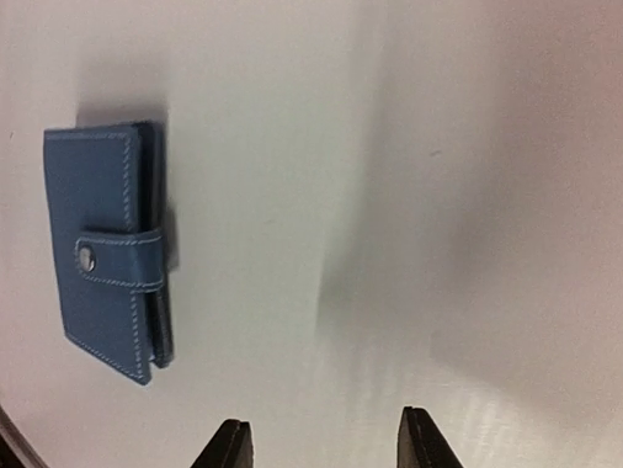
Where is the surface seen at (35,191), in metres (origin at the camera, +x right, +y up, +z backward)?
(-0.180, 0.026, -0.234)

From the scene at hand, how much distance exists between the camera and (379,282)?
4.53 inches

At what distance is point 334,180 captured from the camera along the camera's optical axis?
11.7 centimetres

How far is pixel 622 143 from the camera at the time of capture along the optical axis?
7.6cm

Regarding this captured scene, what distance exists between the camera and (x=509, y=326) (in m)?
0.10

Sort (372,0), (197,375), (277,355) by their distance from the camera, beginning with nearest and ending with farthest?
(372,0) < (277,355) < (197,375)

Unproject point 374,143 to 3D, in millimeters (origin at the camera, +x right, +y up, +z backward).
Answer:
(17, 24, -109)

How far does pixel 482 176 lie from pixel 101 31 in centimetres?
17.9

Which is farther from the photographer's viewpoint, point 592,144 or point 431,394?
point 431,394

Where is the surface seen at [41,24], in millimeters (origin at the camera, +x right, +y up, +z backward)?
(-172, 132, -208)

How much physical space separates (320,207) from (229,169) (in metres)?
0.04

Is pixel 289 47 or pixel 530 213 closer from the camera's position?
pixel 530 213

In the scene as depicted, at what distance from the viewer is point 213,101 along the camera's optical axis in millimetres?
136

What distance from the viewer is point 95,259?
0.15 m

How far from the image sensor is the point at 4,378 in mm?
399

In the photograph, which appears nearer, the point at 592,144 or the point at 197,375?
the point at 592,144

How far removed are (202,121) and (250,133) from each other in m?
0.02

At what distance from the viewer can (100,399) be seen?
0.23 meters

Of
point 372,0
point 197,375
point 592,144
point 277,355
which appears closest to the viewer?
point 592,144

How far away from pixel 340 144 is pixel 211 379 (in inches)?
4.29

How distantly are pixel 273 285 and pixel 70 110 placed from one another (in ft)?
0.50

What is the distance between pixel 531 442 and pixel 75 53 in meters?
0.26

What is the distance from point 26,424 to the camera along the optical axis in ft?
1.25
